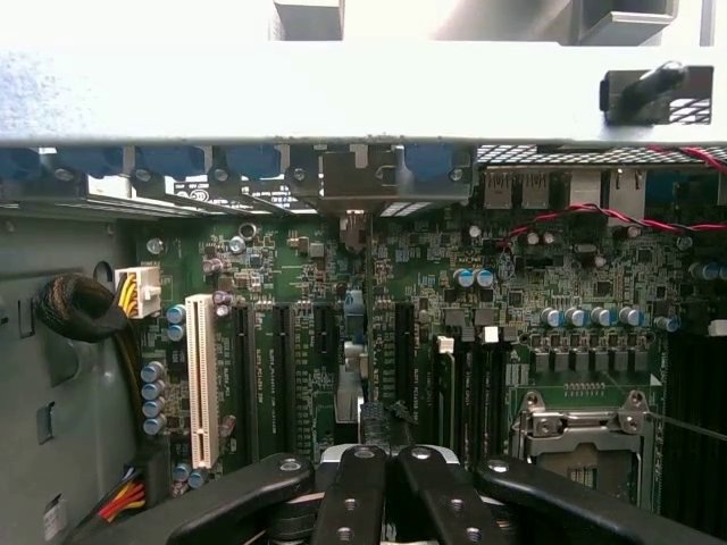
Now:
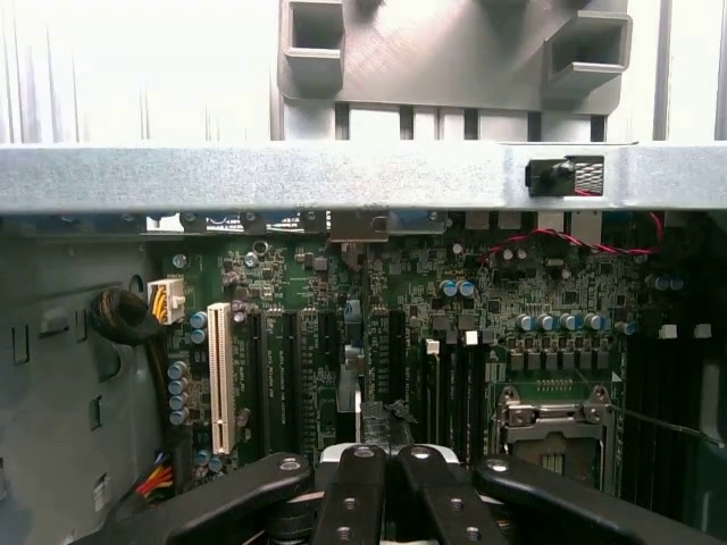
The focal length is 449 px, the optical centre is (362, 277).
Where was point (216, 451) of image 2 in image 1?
[196, 465]
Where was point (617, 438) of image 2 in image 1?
[656, 451]
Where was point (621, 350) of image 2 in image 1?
[661, 349]
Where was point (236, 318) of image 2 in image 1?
[220, 312]
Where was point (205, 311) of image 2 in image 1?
[183, 304]
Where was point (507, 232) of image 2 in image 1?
[531, 212]
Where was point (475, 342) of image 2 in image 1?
[495, 339]
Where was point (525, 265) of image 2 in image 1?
[551, 251]
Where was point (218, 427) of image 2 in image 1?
[199, 437]
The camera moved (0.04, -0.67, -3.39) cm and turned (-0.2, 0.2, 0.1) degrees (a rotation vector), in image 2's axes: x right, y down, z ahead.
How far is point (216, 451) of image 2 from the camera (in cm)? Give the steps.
In image 1: (196, 465)
Lens distortion: small
Without the rotation = (196, 465) rotated by (0.2, -0.2, -0.1) degrees = (195, 464)
Disparity in x = 195 − 216 = -21 px
Pixels from centre = 195 − 362 = -167 px
Depth = (focal length × move right − pixels from centre × move ahead) ÷ disparity = (449 × 0.04 − (-167) × (-3.39)) ÷ (-21) = (17.96 − 566.13) ÷ (-21) = -548.17 ÷ (-21) = 26.1 cm
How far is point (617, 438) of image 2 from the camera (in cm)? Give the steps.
In image 1: (656, 451)
Lens distortion: small
Without the rotation = (656, 451) rotated by (0.2, -0.2, -0.1) degrees = (654, 448)
Disparity in x = 654 − 617 = 37 px
Pixels from centre = 654 − 362 = 292 px
Depth = (focal length × move right − pixels from centre × move ahead) ÷ disparity = (449 × 0.04 − 292 × (-3.39)) ÷ 37 = (17.96 − (-989.88)) ÷ 37 = 1007.84 ÷ 37 = 27.2 cm
